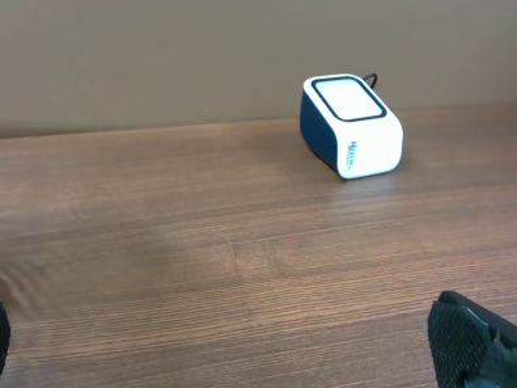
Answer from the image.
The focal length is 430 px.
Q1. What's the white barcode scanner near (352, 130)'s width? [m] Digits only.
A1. 0.122

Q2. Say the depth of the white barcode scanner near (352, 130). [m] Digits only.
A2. 0.476

